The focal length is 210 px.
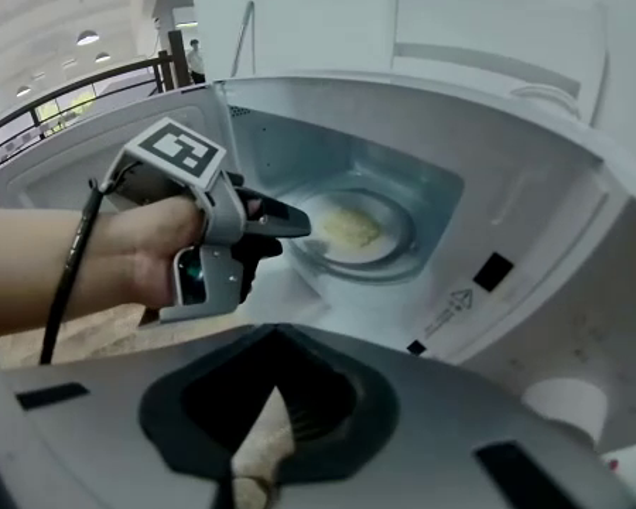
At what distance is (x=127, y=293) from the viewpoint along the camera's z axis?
0.105m

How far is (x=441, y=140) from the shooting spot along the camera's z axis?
81mm

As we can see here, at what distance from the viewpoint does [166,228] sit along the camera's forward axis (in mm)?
115

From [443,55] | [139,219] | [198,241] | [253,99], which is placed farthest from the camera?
[443,55]

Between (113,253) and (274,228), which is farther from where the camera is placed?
(274,228)

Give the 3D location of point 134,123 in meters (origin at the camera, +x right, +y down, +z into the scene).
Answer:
(-0.208, -0.145, 0.159)

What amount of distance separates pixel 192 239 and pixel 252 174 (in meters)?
0.214

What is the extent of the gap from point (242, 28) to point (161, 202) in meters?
0.860

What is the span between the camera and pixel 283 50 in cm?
45.9

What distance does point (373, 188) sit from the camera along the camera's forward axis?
15.59 inches

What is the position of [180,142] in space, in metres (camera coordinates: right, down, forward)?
(-0.104, -0.084, 0.126)

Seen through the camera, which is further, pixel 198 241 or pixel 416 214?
pixel 416 214

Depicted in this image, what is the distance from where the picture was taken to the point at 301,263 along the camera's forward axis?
28.9 cm

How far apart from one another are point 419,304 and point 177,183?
0.602 feet

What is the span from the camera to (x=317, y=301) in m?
0.263

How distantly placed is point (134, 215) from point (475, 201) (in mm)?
189

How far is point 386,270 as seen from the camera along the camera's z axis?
27.8 centimetres

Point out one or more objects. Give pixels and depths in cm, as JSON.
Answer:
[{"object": "plate", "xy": [369, 232], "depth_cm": 31.1}]
